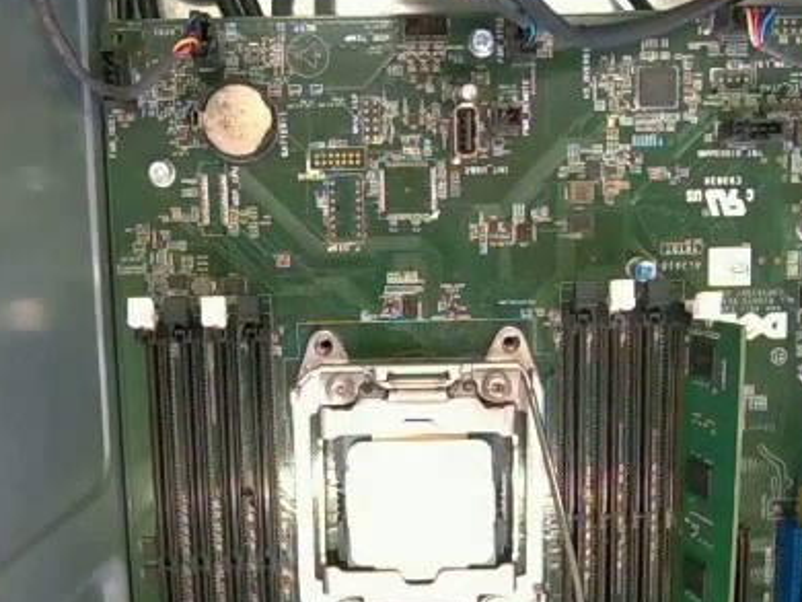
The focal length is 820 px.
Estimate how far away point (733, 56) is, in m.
0.238
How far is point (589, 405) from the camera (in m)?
0.246
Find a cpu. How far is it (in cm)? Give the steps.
Position in the image: (420, 506)
Opposite edges: (344, 508), (496, 508)
Span in the image = 496 - 344 = 152 px
Real span ≈ 4.5 cm
Depth = focal length · real span / span in the image = 820 · 4.5 / 152 = 24.3 cm
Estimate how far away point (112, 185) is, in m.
0.240
